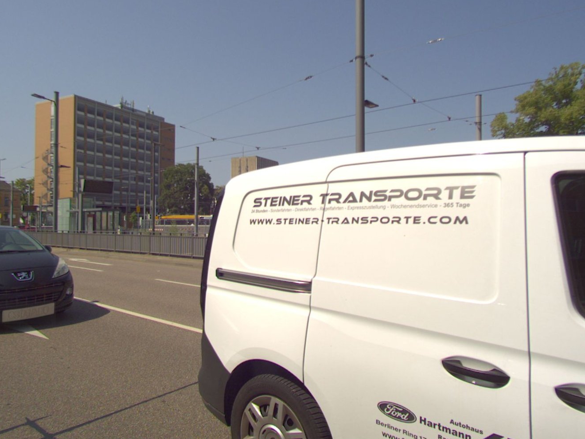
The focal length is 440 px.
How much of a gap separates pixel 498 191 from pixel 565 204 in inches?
8.8

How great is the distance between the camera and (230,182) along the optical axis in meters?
2.71

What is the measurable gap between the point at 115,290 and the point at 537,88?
9427 millimetres

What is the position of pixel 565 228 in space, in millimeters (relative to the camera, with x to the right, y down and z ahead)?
(904, 28, 1519)

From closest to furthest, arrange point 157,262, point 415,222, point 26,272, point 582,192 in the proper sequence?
point 582,192
point 415,222
point 26,272
point 157,262

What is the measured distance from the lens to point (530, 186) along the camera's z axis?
1.64 m

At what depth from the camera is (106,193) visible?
23523 millimetres

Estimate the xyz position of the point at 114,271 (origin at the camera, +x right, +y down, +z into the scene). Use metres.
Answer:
(-5.65, 1.61, 13.75)

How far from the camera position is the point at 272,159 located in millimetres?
2538

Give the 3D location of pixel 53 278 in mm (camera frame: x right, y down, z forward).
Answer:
(-3527, 843, 6344)

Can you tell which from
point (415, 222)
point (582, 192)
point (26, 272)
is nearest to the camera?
point (582, 192)

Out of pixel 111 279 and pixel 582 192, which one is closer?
pixel 582 192

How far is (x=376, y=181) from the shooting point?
2.03 meters

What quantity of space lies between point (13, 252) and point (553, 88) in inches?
274

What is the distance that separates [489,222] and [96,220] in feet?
151

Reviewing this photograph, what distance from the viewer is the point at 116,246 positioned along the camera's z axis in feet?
64.8

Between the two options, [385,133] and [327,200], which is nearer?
[385,133]

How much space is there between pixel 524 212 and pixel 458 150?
358 mm

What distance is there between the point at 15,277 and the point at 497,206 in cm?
617

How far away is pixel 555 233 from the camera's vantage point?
1.50 metres

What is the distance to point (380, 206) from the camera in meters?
2.03

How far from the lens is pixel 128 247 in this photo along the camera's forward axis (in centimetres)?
1915

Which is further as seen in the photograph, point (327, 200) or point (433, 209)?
point (327, 200)
